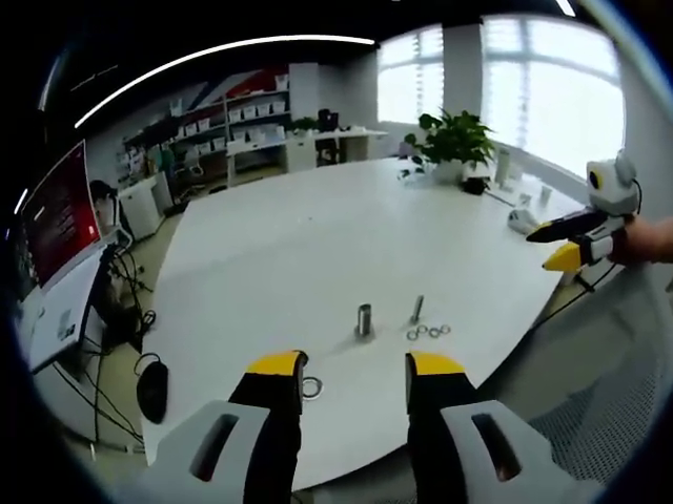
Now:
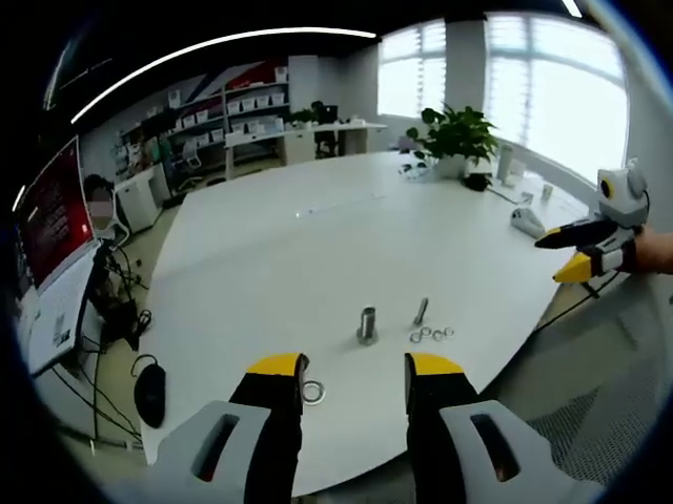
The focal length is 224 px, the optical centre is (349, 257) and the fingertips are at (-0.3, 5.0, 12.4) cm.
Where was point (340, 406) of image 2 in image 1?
[338, 403]
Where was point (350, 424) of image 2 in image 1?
[348, 419]
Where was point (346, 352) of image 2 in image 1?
[345, 349]
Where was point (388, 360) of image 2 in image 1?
[386, 357]
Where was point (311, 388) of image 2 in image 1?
[309, 383]
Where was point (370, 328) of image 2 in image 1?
[367, 324]
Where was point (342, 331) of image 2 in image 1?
[340, 330]
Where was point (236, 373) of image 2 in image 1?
[237, 373]
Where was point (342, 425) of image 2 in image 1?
[340, 420]
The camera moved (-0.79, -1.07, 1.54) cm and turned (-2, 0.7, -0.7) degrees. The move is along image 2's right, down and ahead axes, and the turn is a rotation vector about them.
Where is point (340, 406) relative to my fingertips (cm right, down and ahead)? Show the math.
In image 1: (338, 403)
Lens distortion: too large to triangulate
Depth ≈ 23.9 cm
Right of the camera ≈ -1.2 cm
Down from the camera ≈ 19.1 cm
From the fingertips = (right, down, depth) − fingertips = (-1.2, 19.1, 23.9) − (-0.3, 5.0, 12.4) = (-0.9, 14.1, 11.5) cm
Would closing now pinch that exact spot? no
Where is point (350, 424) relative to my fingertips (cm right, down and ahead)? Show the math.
In image 1: (348, 419)
Lens distortion: too large to triangulate
Depth ≈ 22.0 cm
Right of the camera ≈ 0.1 cm
Down from the camera ≈ 20.8 cm
From the fingertips = (right, down, depth) − fingertips = (0.1, 20.8, 22.0) − (-0.3, 5.0, 12.4) = (0.4, 15.8, 9.6) cm
Would closing now pinch that exact spot? no
